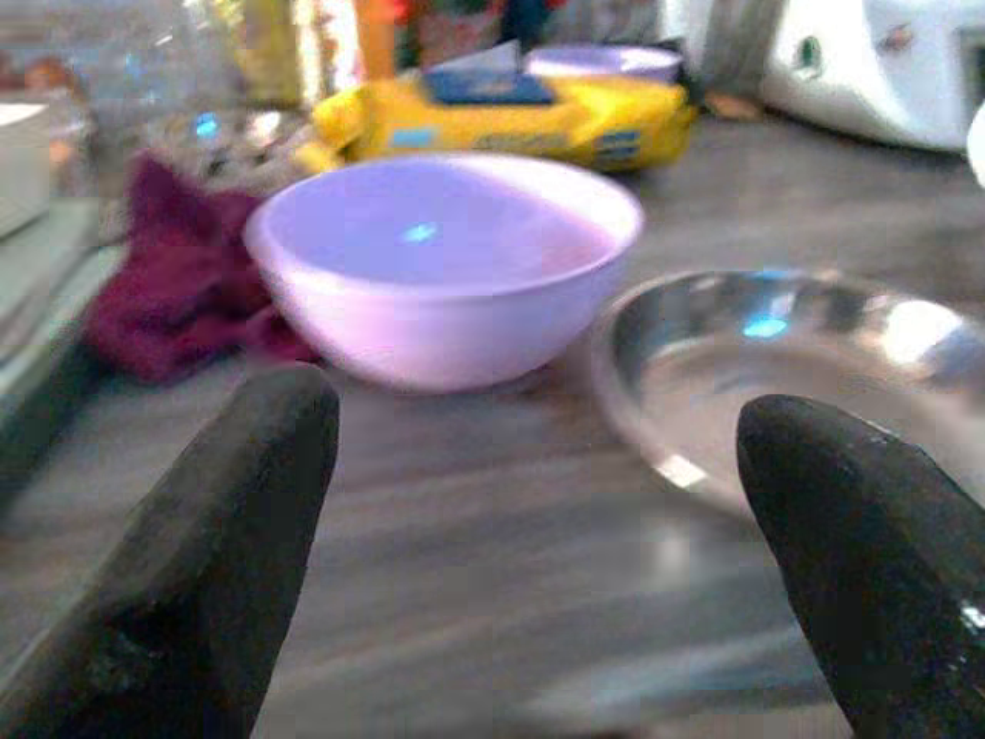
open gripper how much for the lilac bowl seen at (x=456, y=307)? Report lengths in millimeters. Around 116 millimeters, I'd say.
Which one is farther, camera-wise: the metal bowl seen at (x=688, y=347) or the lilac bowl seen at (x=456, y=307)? The farther one is the metal bowl.
